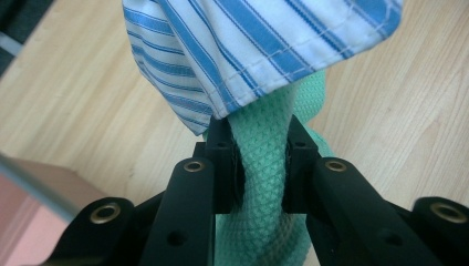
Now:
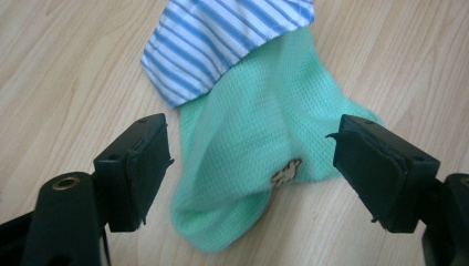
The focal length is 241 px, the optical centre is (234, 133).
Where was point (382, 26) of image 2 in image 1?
[418, 50]
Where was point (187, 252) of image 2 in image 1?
hidden
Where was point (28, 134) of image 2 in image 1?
[147, 129]
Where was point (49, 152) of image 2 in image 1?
[163, 142]
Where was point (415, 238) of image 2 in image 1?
hidden
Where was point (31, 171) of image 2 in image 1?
[151, 154]
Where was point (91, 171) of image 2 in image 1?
[193, 156]
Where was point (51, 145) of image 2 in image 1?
[164, 137]
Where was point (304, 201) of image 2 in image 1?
hidden
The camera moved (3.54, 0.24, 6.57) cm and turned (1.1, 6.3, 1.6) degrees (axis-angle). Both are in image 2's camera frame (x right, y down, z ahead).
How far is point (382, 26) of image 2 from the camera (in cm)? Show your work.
Match in image 1: (418, 50)
Lens distortion: small
With the camera's turn undone = (418, 50) rotated by (-1.1, -6.3, -1.6) degrees = (376, 57)
Parallax in y = 57 - 26 = 31 px
Pixels from centre = 57 - 133 = -76 px
Depth = (focal length * move down - pixels from centre * move ahead) / parallax = (241 * 0.24 - (-76) * 6.57) / 31 = (57.84 - (-499.32)) / 31 = 557.16 / 31 = 18.0 cm
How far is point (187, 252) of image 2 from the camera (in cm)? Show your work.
Match in image 1: hidden, so can't triangulate
Depth ~ 15.2 cm
